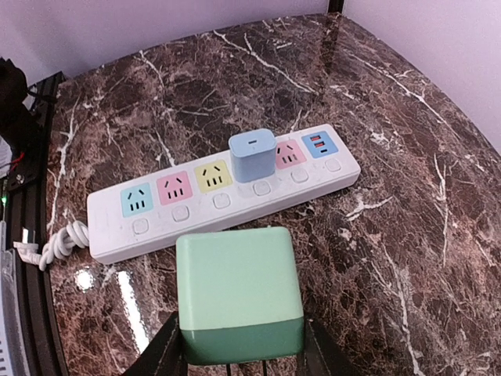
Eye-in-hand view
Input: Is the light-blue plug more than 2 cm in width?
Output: yes
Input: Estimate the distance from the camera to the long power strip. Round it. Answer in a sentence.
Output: The distance from the camera to the long power strip is 25 cm.
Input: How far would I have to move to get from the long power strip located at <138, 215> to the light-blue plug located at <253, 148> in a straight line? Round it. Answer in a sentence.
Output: The straight-line distance between the long power strip located at <138, 215> and the light-blue plug located at <253, 148> is 13 cm.
